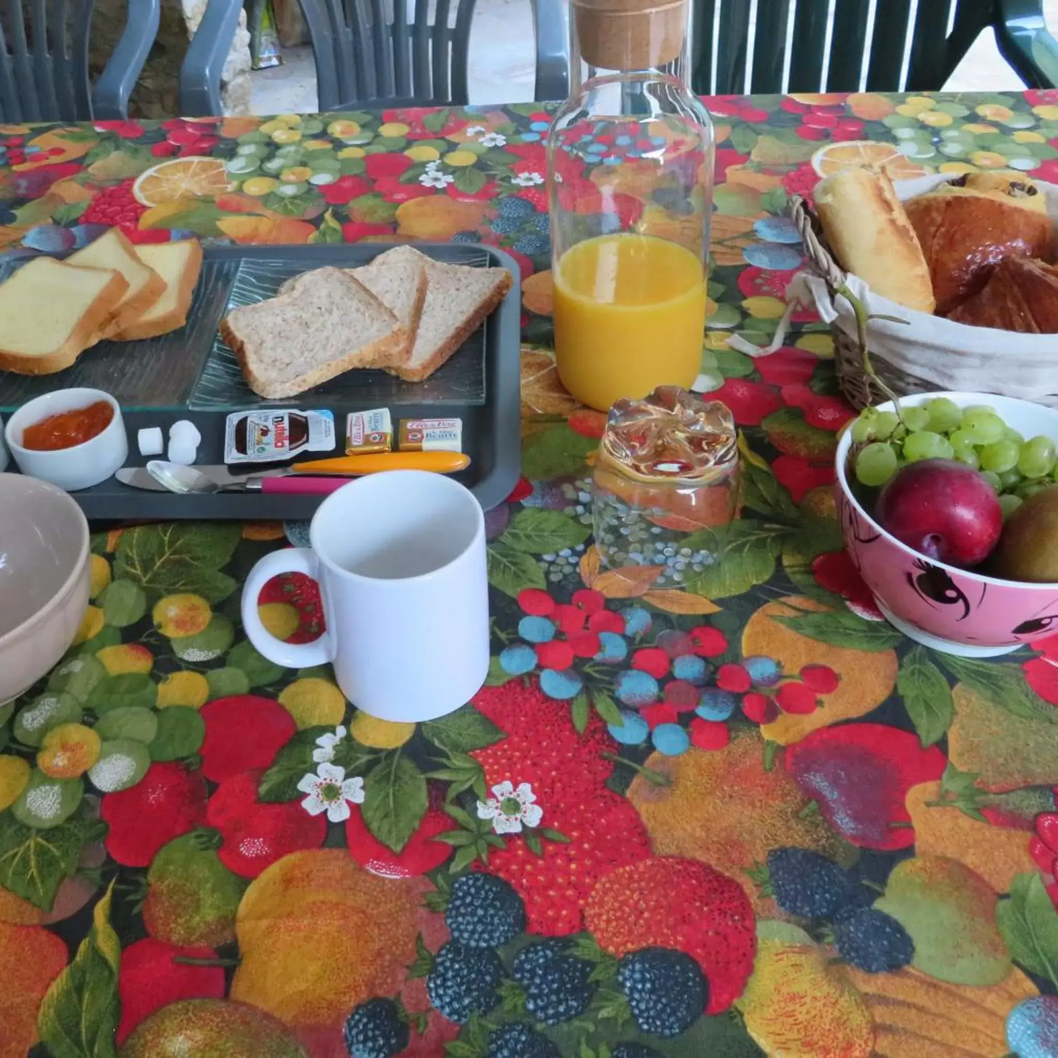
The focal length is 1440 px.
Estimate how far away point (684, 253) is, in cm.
80.7
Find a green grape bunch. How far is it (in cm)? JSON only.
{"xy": [966, 446], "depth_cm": 65.5}
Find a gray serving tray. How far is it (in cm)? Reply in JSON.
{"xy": [223, 391], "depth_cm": 84.0}
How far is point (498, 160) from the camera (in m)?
1.072
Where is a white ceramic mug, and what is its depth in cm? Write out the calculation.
Pixel: (392, 595)
Edge pixels: (386, 472), (398, 718)
Apparent size = √((398 − 386)² + (718 − 472)²) = 246 px
Actual size ≈ 10.8 cm
Depth = focal length × actual size ÷ apparent size = 1440 × 10.8 ÷ 246 = 63.2 cm
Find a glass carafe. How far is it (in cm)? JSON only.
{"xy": [631, 189], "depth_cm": 85.6}
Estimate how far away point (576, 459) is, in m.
0.781
